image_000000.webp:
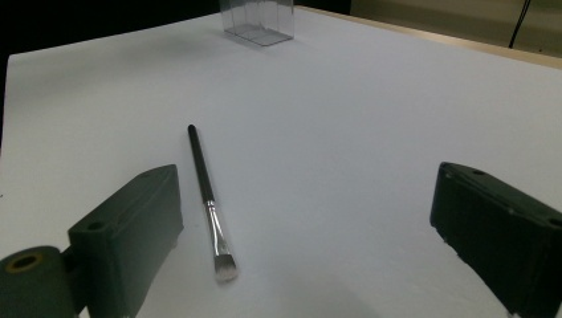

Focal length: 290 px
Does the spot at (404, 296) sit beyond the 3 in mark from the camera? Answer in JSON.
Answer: {"estimate": true}
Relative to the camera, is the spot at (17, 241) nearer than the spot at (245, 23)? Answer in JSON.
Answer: {"estimate": true}
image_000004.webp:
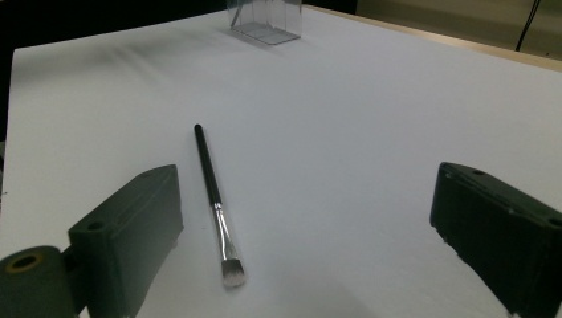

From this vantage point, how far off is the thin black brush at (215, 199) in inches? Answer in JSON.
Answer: {"estimate_in": 7.4}
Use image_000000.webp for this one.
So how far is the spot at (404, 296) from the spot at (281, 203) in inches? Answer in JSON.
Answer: {"estimate_in": 3.4}
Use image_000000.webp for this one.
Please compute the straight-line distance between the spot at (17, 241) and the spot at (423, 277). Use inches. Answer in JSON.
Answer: {"estimate_in": 9.3}
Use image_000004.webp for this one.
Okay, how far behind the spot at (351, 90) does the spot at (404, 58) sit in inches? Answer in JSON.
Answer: {"estimate_in": 2.2}
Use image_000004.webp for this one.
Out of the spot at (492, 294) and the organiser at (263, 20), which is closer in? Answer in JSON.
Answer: {"estimate": "spot at (492, 294)"}
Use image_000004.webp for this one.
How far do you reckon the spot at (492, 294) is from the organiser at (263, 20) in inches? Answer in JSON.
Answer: {"estimate_in": 15.3}
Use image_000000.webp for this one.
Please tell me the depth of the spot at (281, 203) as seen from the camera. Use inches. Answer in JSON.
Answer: {"estimate_in": 7.4}
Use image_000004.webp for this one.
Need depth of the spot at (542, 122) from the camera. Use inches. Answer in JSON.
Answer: {"estimate_in": 9.4}
